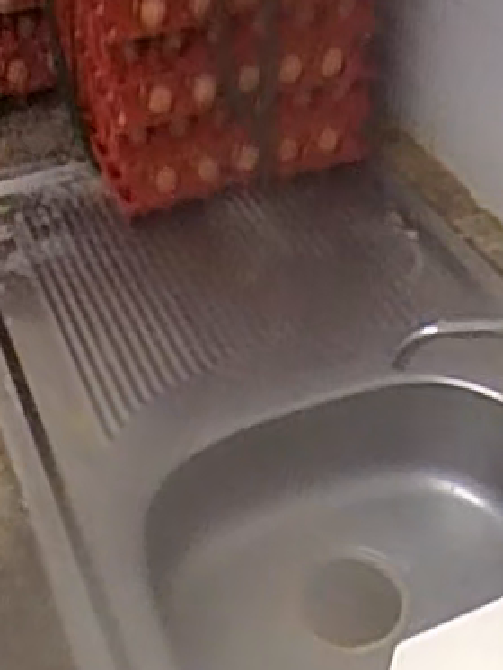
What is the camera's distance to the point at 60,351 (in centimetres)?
109.8

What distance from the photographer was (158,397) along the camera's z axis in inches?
41.26

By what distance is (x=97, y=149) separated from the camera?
1.25 metres

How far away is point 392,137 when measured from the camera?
1.26m

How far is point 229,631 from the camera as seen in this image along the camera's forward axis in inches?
40.64

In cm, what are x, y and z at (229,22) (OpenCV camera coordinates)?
(-2.2, -31.2, 109.6)

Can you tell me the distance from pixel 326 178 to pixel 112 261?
0.26 meters

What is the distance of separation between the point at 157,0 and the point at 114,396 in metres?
0.37

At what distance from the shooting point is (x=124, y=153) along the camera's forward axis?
3.886 ft

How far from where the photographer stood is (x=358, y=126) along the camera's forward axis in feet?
4.06

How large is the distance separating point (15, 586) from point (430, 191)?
0.62m

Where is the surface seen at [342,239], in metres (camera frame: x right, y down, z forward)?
(0.099, -0.104, 1.213)

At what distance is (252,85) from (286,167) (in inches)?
4.66

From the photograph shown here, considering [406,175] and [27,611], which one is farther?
[406,175]

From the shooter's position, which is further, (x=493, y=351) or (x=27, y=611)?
(x=493, y=351)

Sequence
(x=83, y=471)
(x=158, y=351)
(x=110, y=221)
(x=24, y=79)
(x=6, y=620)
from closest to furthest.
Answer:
(x=6, y=620) < (x=83, y=471) < (x=158, y=351) < (x=110, y=221) < (x=24, y=79)

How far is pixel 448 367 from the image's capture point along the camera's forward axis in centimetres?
102.2

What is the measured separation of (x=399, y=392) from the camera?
42.53 inches

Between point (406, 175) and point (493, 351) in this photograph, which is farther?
point (406, 175)

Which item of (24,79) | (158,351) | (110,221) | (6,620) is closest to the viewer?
(6,620)

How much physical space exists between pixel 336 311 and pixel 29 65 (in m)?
0.54

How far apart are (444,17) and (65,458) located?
2.004ft

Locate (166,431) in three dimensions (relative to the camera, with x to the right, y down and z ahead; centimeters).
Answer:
(-7.7, 8.7, 101.2)
